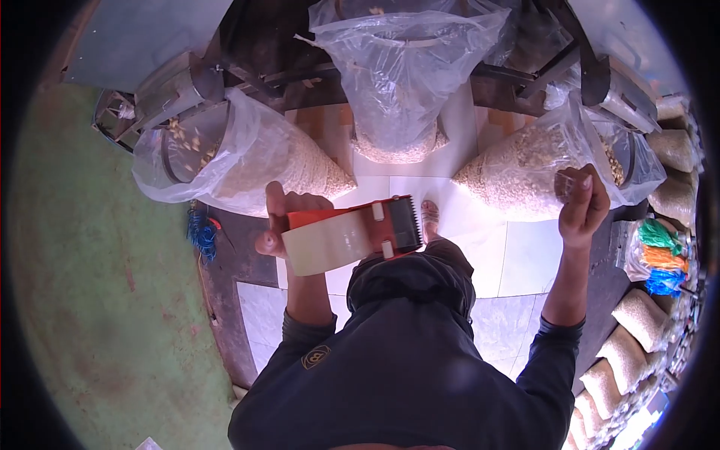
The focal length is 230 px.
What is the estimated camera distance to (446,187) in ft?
4.630

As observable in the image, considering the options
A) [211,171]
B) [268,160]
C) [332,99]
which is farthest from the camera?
[332,99]

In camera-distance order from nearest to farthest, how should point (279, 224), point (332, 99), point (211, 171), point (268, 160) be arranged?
1. point (279, 224)
2. point (211, 171)
3. point (268, 160)
4. point (332, 99)

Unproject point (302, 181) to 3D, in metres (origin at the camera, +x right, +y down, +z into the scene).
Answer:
(-0.261, -0.194, 0.976)

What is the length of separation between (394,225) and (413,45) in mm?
443

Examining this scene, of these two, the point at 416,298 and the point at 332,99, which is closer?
the point at 416,298

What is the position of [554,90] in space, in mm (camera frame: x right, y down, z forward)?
(1333, -939, 962)

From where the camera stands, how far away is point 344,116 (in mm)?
1406

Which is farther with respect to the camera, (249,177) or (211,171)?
(249,177)

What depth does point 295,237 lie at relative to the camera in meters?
0.229

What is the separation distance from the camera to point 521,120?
1383mm

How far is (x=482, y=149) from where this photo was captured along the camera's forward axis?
135.9cm

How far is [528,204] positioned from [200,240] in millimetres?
2413

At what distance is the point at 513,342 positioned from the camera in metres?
1.526

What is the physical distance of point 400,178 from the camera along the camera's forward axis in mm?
1443

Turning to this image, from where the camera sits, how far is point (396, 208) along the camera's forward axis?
234 mm

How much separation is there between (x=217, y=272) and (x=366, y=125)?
1.908 metres

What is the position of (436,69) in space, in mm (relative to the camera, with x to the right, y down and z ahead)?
(190, -400, 472)

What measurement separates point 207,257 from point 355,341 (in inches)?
83.86

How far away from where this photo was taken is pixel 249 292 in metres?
1.820

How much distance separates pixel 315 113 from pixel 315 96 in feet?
0.580

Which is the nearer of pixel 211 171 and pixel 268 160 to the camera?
pixel 211 171

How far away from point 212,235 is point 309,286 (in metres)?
1.935
